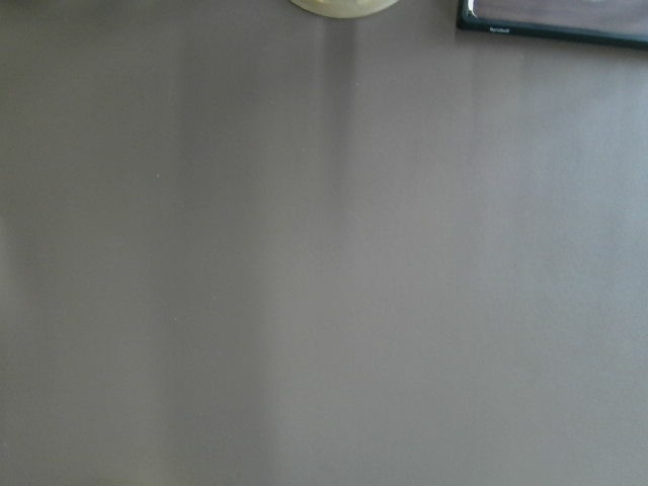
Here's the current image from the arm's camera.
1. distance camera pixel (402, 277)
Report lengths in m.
Roughly 0.393 metres.
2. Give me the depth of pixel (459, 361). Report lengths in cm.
39.7 centimetres, roughly.
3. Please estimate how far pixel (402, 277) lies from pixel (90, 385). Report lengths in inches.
Estimated: 10.9 inches.
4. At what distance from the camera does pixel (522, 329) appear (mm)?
It's 396 millimetres away.
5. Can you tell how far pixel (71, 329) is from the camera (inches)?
It's roughly 15.4 inches from the lens.
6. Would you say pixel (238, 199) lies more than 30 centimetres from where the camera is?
yes
